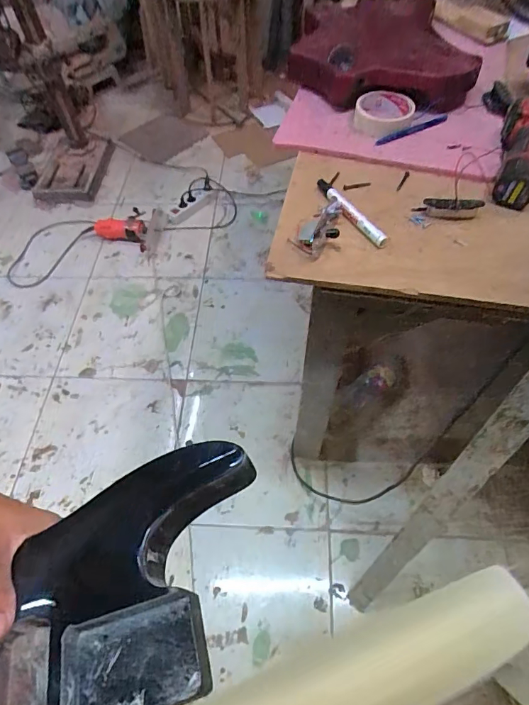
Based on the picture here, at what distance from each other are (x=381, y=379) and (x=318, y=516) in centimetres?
38.1

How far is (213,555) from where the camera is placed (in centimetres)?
101.2

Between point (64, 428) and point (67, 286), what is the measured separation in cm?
55.0

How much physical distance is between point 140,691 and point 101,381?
42.54 inches

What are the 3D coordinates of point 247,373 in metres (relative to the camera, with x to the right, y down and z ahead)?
(-0.049, 0.061, 1.279)

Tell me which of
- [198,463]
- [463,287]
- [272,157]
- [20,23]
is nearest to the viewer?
[198,463]

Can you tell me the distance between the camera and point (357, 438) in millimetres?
1153

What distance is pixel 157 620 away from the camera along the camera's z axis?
0.29 m

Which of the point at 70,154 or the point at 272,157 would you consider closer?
the point at 70,154

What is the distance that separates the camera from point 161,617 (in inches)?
11.32

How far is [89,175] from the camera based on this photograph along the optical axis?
66.35 inches

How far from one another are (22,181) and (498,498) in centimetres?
197.0

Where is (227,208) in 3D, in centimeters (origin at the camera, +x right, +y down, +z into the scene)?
(-14.1, -54.4, 165.3)

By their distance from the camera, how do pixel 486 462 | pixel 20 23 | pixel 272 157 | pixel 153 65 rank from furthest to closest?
pixel 153 65 > pixel 272 157 > pixel 20 23 > pixel 486 462

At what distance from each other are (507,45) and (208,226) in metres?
1.07

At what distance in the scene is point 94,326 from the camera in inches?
54.58

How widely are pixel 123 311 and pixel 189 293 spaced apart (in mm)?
224

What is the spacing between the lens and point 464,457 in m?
0.59

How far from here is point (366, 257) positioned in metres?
0.54

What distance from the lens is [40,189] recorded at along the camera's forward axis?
169.2 cm

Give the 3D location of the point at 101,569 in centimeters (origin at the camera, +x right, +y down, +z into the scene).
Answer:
(-11.4, 15.2, 30.6)

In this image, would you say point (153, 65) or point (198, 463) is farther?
point (153, 65)
